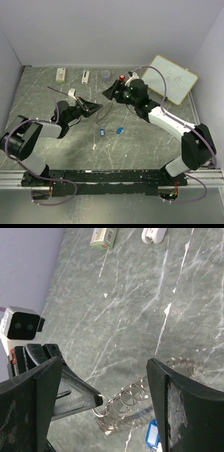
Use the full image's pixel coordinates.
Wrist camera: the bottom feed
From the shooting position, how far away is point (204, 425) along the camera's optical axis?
0.06 metres

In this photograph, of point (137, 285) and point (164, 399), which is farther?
point (137, 285)

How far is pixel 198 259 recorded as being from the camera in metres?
0.31

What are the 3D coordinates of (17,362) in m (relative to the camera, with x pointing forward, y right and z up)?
(0.222, -0.116, -0.027)

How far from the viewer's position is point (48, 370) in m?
0.12

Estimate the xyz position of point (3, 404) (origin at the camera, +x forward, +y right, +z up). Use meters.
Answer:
(0.070, -0.042, -0.025)

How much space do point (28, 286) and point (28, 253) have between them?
4.36 inches

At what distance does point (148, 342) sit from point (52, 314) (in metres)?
0.40

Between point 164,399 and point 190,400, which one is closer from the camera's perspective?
point 190,400

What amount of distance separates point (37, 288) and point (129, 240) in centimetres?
40.5

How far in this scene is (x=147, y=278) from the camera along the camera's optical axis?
37.9cm

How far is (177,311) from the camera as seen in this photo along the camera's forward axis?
322mm

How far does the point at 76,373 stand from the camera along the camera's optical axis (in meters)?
0.48

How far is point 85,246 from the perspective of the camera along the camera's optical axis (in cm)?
56.0

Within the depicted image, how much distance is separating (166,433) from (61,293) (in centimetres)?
58.5

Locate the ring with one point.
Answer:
(132,402)

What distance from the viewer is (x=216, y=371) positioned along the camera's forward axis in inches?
10.46

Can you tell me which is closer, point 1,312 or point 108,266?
point 108,266
